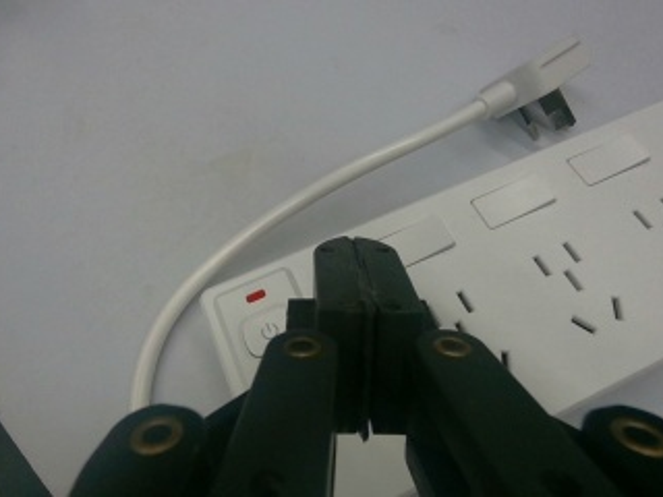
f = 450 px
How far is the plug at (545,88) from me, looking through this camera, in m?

About 0.190 m

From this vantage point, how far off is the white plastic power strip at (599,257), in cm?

About 16.3 cm

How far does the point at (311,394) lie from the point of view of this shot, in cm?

About 6.2 cm

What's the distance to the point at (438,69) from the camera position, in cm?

About 23.8 cm

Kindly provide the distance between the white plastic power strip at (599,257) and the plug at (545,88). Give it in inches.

About 3.0 in

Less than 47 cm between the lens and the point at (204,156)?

Yep

